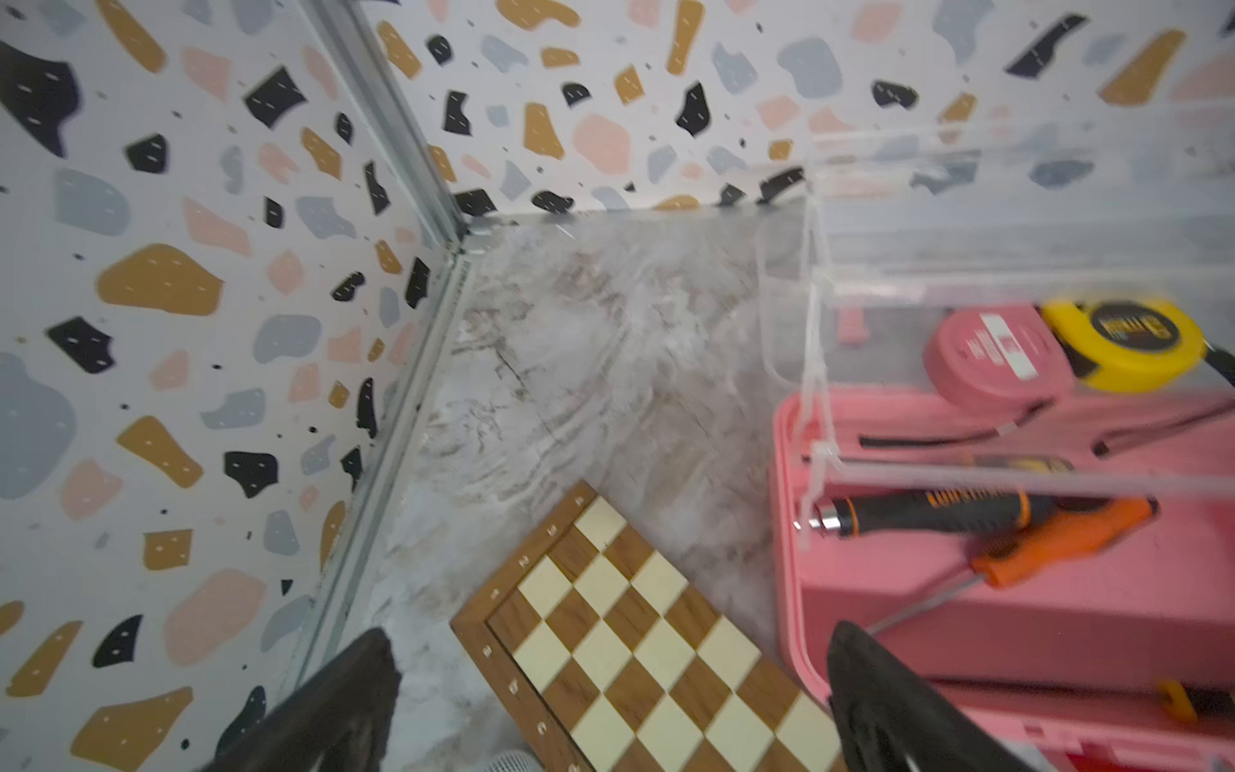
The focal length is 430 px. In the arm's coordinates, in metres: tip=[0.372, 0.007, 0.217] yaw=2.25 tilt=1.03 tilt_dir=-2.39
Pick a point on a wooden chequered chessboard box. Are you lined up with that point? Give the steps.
Wooden chequered chessboard box: at (642, 653)
Going straight down, the gripper lands at: (650, 672)
Gap right in the picture: about -0.004 m
Gap up in the picture: about 0.008 m
Picture right, in the arm's axes = (cos(yaw), sin(yaw)) = (cos(2.25), sin(2.25)) = (-0.628, 0.778)
Picture up, in the arm's axes = (-sin(yaw), cos(yaw)) = (-0.778, -0.628)
Move = gap right * picture right + gap up * picture up = -0.004 * (-0.628, 0.778) + 0.008 * (-0.778, -0.628) = (-0.004, -0.008) m
Goal = tip + move = (0.372, 0.007) + (-0.004, -0.008) = (0.368, -0.001) m
Length of the move = sqrt((-0.004)^2 + (-0.008)^2) = 0.009 m
Lined up (within 0.02 m)? 0.009 < 0.02, so yes
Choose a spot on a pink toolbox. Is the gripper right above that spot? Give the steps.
Pink toolbox: at (1003, 621)
Going straight down, the gripper lands at: (650, 672)
Gap right in the picture: about 0.208 m
Gap up in the picture: about 0.024 m
Picture right, in the arm's axes = (cos(yaw), sin(yaw)) = (cos(2.25), sin(2.25)) = (-0.628, 0.778)
Picture up, in the arm's axes = (-sin(yaw), cos(yaw)) = (-0.778, -0.628)
Move = gap right * picture right + gap up * picture up = 0.208 * (-0.628, 0.778) + 0.024 * (-0.778, -0.628) = (-0.149, 0.147) m
Goal = tip + move = (0.372, 0.007) + (-0.149, 0.147) = (0.223, 0.154) m
Length of the move = sqrt((-0.149)^2 + 0.147^2) = 0.209 m
Lined up (within 0.02 m)? 0.209 >= 0.02, so no
